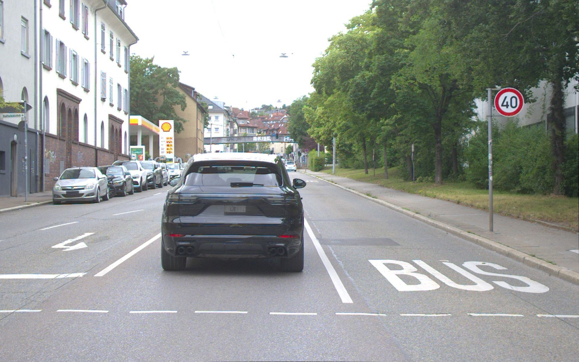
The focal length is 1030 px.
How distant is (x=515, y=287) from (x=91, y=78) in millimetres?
48292

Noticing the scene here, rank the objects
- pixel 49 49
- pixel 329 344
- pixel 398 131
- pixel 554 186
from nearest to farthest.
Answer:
pixel 329 344
pixel 554 186
pixel 49 49
pixel 398 131

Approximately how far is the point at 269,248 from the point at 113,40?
55.9 metres

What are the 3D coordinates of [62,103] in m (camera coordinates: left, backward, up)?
(11.17, -51.32, 3.63)

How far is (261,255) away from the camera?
13315 mm

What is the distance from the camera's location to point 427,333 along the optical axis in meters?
9.61

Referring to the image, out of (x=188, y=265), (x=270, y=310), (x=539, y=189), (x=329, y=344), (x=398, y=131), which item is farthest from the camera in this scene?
(x=398, y=131)

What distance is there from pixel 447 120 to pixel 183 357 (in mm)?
38544

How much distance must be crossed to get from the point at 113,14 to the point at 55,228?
43.3m

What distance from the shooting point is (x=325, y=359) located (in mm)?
8355

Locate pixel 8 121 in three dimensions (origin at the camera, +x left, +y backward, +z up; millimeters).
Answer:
(11040, -40922, 2185)

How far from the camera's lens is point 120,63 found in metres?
69.9

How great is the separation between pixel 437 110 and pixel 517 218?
1975cm

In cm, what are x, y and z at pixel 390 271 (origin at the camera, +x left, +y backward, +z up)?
(-152, -1518, -138)

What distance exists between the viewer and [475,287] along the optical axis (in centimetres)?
1337

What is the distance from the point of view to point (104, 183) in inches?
1536

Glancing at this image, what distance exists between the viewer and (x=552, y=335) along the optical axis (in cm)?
965

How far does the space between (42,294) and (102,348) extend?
3716 mm

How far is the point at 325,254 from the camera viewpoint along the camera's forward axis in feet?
58.0

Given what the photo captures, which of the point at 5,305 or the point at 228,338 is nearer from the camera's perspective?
the point at 228,338

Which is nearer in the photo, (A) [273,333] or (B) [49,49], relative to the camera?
(A) [273,333]

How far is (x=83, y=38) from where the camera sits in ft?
186
